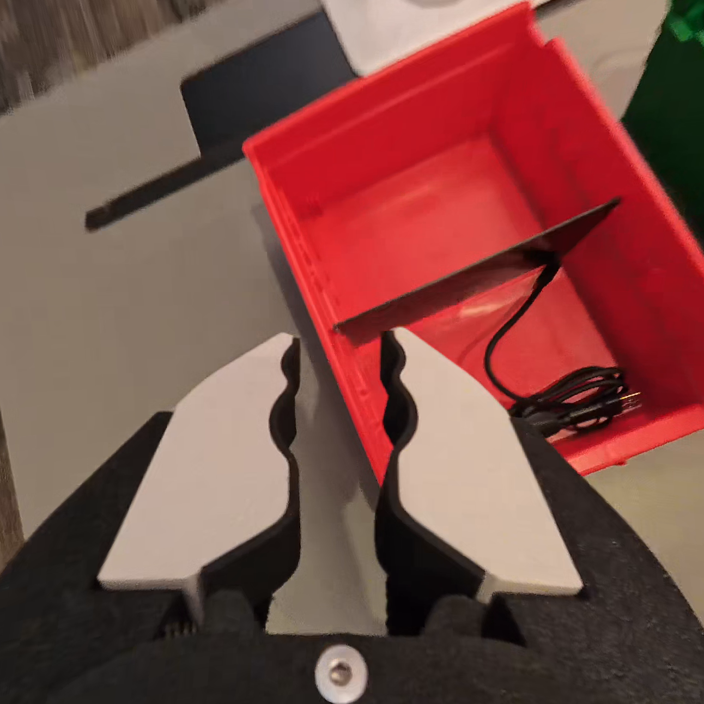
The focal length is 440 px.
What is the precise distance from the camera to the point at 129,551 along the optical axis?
0.210ft

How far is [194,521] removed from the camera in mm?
69

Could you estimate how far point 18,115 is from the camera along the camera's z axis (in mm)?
488

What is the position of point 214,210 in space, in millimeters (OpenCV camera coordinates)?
(-133, -134, 424)

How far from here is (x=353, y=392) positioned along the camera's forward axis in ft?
0.902

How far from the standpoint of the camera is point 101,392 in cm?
40.5

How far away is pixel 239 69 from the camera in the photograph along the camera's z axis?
1.477ft

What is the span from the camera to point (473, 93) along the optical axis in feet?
1.134

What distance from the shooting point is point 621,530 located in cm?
7.0

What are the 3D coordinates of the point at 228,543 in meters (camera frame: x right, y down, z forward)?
(-0.019, 0.030, 0.066)

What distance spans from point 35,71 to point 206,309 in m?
1.706

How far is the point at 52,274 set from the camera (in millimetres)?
440

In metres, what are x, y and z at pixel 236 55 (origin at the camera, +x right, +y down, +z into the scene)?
(-0.120, -0.299, 0.454)

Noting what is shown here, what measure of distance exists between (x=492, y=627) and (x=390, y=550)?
0.060ft
